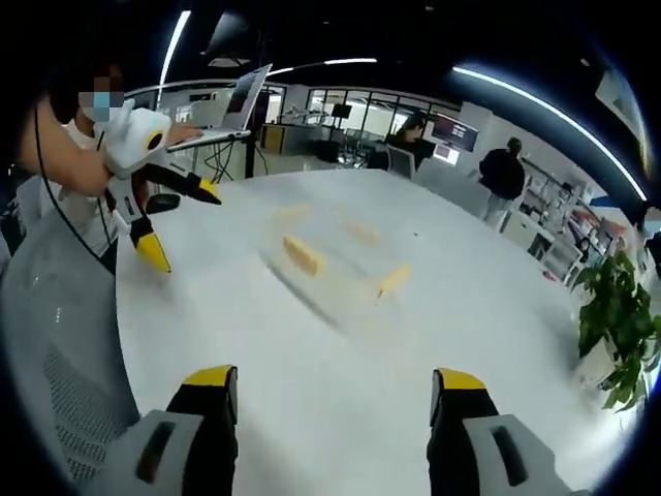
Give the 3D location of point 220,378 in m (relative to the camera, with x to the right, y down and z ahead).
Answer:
(-0.051, 0.052, 0.080)

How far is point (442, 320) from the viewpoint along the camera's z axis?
279 mm

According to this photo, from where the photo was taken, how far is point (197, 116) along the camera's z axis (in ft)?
10.96

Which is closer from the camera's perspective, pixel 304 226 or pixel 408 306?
pixel 408 306

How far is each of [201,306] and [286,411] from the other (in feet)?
0.53

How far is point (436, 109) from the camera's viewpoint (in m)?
3.26

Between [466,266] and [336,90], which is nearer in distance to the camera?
[466,266]

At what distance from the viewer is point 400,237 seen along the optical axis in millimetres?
456

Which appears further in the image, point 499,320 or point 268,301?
point 499,320

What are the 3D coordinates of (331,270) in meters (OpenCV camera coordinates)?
(-0.002, 0.009, 0.328)

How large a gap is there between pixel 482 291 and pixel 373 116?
4870 mm

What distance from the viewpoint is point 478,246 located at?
0.52 m

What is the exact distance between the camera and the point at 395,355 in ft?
0.74

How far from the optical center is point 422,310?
0.29 metres

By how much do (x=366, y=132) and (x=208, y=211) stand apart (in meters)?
4.49

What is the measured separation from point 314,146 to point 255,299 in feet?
16.17

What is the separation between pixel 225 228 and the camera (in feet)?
1.21

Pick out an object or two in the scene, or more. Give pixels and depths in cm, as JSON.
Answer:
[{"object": "stand", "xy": [250, 155], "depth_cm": 76.6}]
